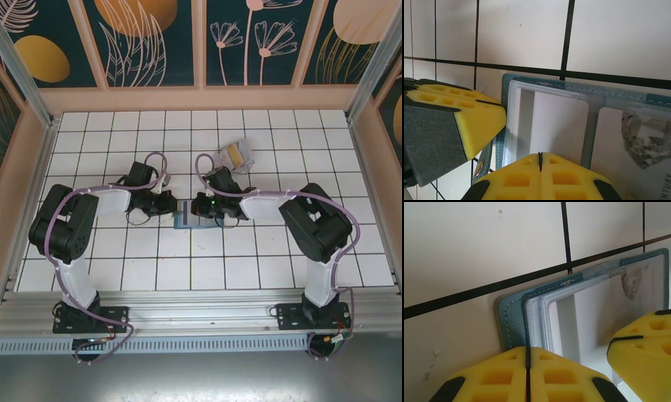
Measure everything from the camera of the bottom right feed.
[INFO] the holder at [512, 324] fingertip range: 1.9 cm
